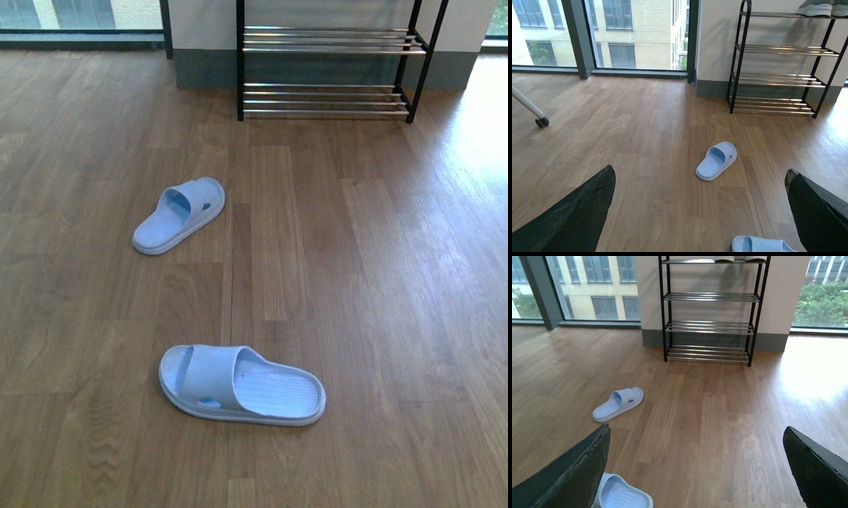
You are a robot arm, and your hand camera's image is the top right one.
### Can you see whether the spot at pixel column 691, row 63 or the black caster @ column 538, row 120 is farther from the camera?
spot at pixel column 691, row 63

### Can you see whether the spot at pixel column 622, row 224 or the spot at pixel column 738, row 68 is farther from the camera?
spot at pixel column 738, row 68

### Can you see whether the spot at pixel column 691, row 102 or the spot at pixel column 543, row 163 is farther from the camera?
spot at pixel column 691, row 102

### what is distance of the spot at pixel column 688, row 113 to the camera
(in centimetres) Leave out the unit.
116.4

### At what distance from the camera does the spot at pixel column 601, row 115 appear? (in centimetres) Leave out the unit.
113.2

